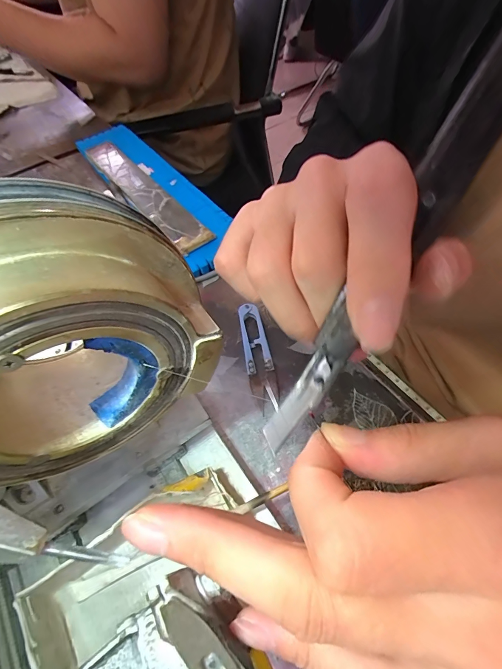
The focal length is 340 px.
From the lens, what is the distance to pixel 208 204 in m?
0.41

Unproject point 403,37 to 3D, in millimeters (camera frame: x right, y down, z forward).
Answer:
(113, -220, 252)

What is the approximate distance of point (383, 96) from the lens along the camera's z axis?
0.911 feet

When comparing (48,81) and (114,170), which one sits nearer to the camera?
(114,170)

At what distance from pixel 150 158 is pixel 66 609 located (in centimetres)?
47.5

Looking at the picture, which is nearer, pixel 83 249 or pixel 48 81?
pixel 83 249

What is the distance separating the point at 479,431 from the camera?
0.369 feet

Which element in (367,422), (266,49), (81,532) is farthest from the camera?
(266,49)

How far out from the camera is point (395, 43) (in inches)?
10.21

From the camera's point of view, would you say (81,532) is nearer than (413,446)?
No

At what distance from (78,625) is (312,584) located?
0.585ft

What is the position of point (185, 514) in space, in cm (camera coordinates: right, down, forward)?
(-1.9, 5.1, 9.7)

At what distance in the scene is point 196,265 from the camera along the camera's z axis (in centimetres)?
35.1

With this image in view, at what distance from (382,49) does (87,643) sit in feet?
1.46

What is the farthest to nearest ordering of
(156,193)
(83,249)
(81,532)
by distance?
1. (156,193)
2. (81,532)
3. (83,249)

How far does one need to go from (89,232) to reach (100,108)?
2.218ft

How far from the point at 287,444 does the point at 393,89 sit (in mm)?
290

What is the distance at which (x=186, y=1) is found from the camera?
1.788ft

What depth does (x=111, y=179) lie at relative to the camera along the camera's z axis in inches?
16.95

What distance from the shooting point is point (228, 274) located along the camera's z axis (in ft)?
0.50

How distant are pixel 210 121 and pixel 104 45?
205 millimetres

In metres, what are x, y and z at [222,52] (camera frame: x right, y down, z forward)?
(-0.054, -0.539, 0.649)

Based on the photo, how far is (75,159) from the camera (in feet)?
1.60
